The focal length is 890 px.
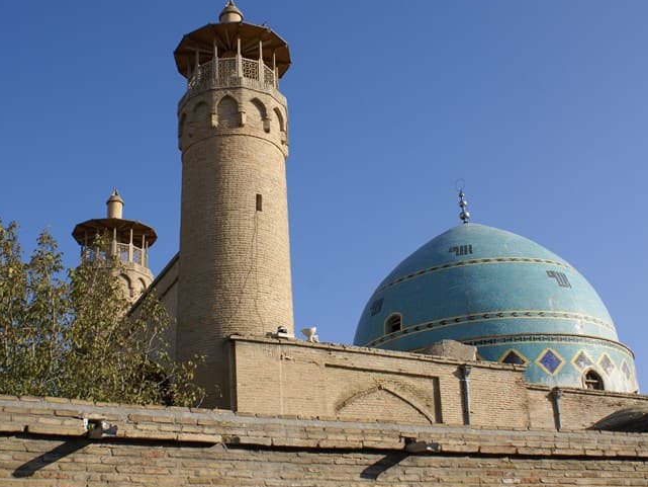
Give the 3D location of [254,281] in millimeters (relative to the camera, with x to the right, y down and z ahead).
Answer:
(-1187, 653, 15069)

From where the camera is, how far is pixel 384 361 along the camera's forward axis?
1523cm

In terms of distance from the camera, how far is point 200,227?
51.2 ft

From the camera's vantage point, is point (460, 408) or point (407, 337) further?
point (407, 337)

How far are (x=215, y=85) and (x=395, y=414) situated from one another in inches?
274

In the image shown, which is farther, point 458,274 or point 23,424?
point 458,274

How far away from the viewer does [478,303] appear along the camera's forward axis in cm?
2262

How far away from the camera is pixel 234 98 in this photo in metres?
16.7

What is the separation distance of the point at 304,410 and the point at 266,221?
371 cm

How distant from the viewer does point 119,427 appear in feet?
23.3

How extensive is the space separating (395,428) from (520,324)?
1435 cm

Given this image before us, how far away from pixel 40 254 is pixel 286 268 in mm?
4463

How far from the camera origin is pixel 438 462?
8.43 meters

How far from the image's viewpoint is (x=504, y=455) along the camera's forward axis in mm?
8770

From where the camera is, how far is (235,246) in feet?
50.2

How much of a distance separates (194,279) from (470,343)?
29.8 feet

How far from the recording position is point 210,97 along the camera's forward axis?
54.9ft

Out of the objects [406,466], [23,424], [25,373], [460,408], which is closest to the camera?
[23,424]

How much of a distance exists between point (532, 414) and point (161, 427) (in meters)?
12.1

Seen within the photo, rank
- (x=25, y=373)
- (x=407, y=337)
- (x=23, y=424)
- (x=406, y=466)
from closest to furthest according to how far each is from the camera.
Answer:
(x=23, y=424)
(x=406, y=466)
(x=25, y=373)
(x=407, y=337)

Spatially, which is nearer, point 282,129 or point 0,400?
point 0,400

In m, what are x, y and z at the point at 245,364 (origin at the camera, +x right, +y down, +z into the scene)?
(-1.20, 1.84, 13.40)

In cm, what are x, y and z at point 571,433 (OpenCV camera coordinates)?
(259, 199, 931)
